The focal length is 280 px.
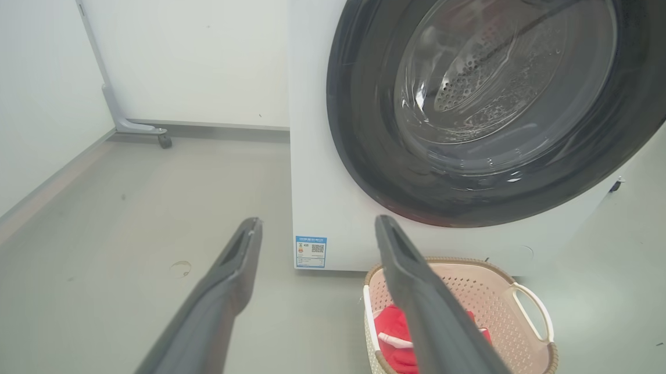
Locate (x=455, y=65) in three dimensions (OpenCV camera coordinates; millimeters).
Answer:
(180, -179, 437)

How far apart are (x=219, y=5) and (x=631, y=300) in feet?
4.873

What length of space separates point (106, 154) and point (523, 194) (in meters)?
1.416

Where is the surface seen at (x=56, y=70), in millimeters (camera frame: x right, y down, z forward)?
(-885, -377, 881)

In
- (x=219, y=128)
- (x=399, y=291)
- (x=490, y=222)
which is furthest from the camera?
(x=219, y=128)

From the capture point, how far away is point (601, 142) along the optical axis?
426 millimetres

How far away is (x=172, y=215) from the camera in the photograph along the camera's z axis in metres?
0.875

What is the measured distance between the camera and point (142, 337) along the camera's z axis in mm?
565

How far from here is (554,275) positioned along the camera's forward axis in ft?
2.585

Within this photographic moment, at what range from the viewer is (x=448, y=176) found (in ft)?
1.661

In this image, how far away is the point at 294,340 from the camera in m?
0.589

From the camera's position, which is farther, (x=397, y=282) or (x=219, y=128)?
(x=219, y=128)

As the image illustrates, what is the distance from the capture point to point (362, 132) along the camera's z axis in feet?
1.459

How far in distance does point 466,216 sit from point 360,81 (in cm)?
31.2

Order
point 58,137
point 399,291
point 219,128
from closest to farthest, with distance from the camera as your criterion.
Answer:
point 399,291 < point 58,137 < point 219,128

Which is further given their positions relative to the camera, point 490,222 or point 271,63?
point 271,63

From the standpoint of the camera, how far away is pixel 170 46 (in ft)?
3.385

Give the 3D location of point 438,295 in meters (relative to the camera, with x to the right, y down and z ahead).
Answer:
(0.025, 0.026, 0.067)

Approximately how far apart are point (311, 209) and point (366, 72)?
284mm

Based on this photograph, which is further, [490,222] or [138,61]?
[138,61]

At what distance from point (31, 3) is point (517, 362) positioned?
1.479 metres

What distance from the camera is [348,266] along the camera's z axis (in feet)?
2.296

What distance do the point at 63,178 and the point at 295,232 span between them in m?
0.931
